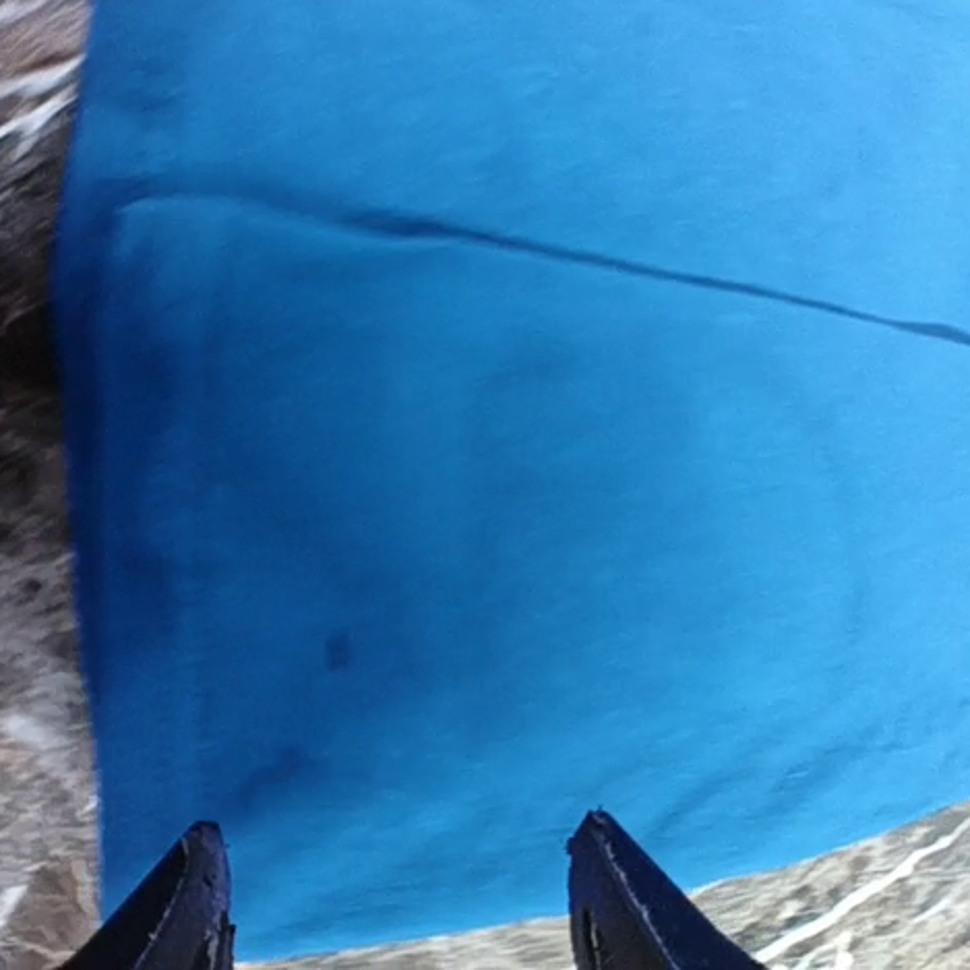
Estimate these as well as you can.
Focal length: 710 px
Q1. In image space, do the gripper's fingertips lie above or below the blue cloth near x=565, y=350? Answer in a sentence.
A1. In the shot, the gripper's fingertips are below the blue cloth near x=565, y=350.

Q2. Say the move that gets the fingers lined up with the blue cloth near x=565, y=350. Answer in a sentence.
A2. The in-plane displacement between the gripper axis and the blue cloth amounts to 0.029 meters right and 0.057 meters up.

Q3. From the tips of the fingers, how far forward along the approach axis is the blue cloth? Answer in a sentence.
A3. The approach depth from the fingertips to the blue cloth is about 0.059 meters.

